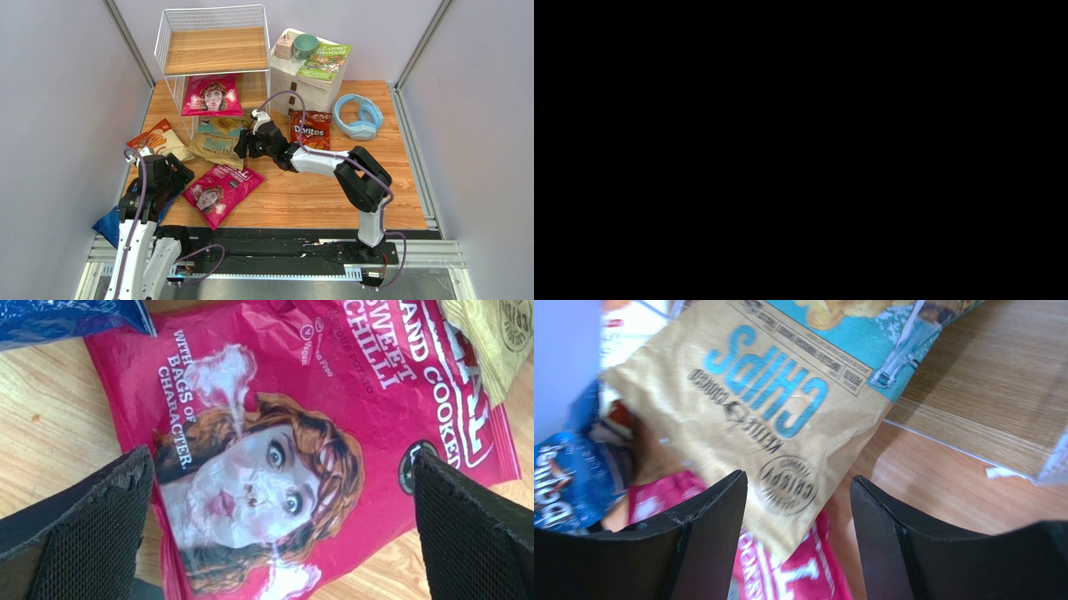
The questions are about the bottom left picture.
What is the forward (approach-axis) distance from the jaw tips to the pink bag located at (293, 448)?
A. 143 millimeters B. 71 millimeters
B
Relative to the gripper, how far over to the left or right is the pink bag located at (293, 448)?
5 millimeters to the right
